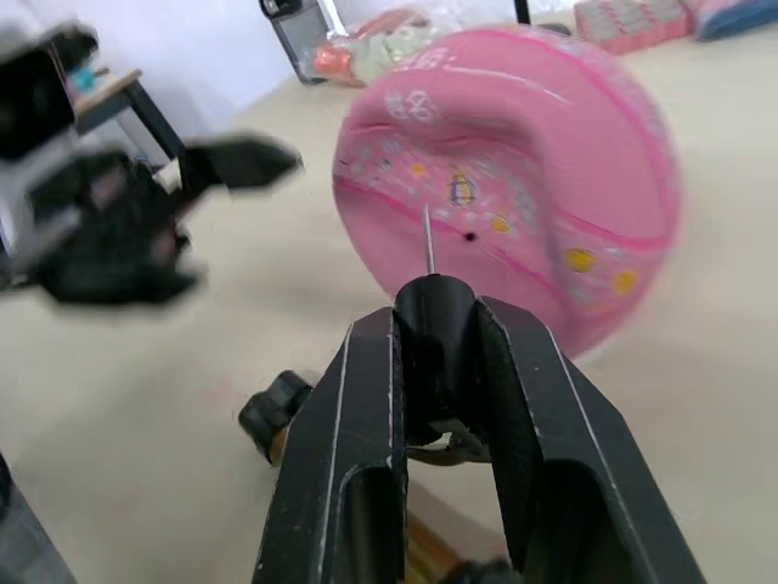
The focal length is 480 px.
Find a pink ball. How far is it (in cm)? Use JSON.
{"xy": [517, 133], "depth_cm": 20.1}
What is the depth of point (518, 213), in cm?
21.5
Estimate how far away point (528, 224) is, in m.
0.213
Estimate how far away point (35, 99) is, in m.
0.195
